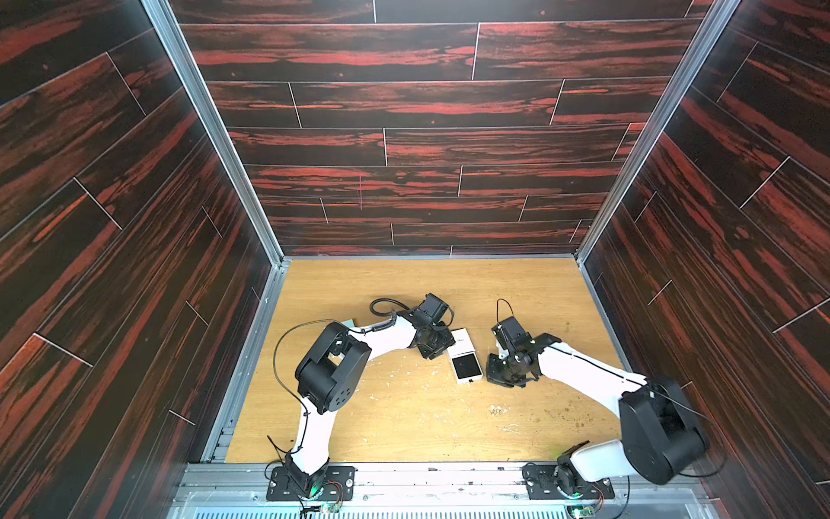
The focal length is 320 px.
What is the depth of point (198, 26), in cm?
69.9
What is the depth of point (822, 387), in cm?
52.5
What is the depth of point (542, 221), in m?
1.115
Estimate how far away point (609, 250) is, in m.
1.079
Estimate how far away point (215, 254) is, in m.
0.883
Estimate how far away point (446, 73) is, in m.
0.760
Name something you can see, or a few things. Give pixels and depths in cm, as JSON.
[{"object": "aluminium front rail", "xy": [445, 491], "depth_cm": 74.9}]
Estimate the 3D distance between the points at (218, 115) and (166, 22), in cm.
20.1
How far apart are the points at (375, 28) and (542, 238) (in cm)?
84.0
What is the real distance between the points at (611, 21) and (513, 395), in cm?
91.8
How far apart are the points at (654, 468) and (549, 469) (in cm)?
37.8
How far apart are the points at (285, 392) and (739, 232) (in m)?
0.932
